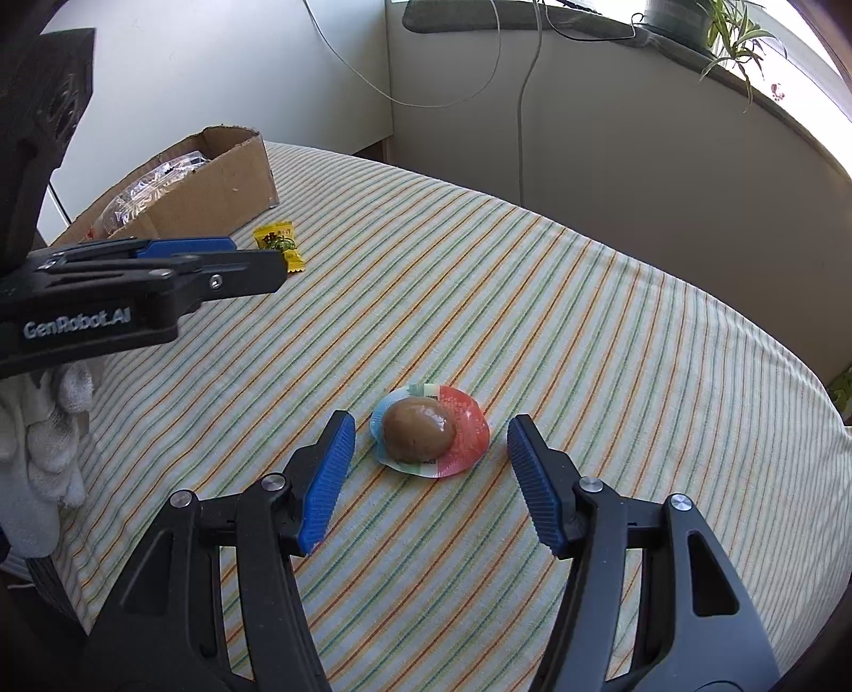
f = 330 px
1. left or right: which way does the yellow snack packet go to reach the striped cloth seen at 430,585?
Right
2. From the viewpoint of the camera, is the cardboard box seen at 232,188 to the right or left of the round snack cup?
Left
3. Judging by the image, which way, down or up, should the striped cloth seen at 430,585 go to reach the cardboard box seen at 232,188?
Up
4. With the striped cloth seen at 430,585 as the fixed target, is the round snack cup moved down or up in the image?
Down
